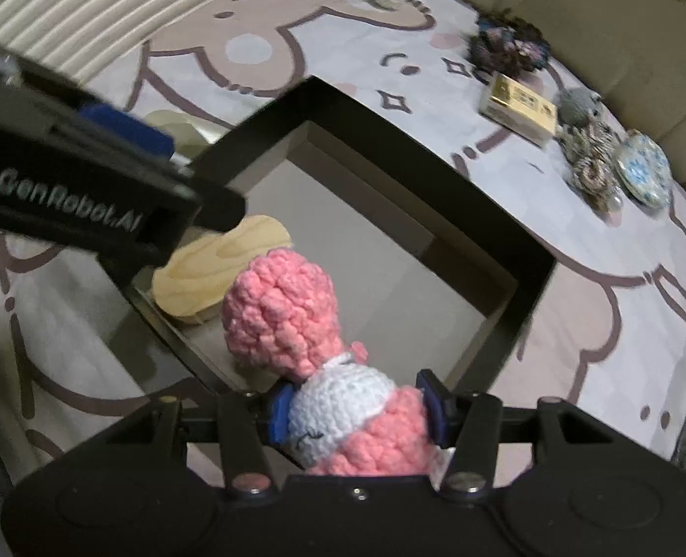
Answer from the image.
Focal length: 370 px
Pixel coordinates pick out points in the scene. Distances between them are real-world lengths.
distance from the point at [638, 343] to the point at [247, 168]: 357 mm
depth of the point at [257, 14]: 333 mm
the point at [247, 168] or the point at [541, 173] farther away: The point at [541, 173]
closest to lens, the point at [59, 313] or the point at [638, 343]: The point at [59, 313]
the point at [315, 132] minus the point at [215, 178] depth: 45 mm
point-to-point distance the point at [257, 14]–the point at [59, 313]: 365 mm
distance from the point at [315, 132] to the point at [215, 178]: 86 mm
